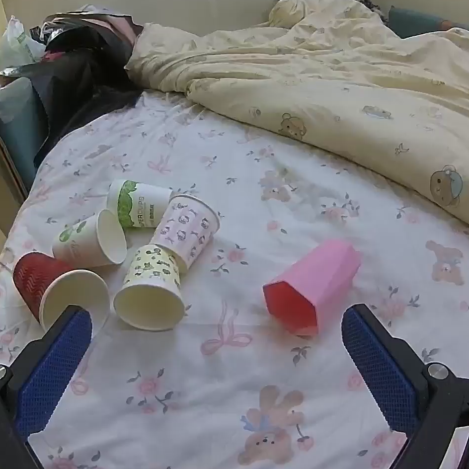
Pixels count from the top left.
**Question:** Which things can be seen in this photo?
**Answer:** Paper cups, a pink faceted object, a printed sheet, a cream duvet, a black bag-like item, gripper fingers

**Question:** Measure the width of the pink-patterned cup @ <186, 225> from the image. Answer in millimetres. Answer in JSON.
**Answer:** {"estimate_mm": 59}

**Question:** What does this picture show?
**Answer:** A gripper reaches over a bed with a floral and bear-print sheet, where a group of paper cups lies to the left of a pink faceted cup-like object, with a cream duvet behind them.

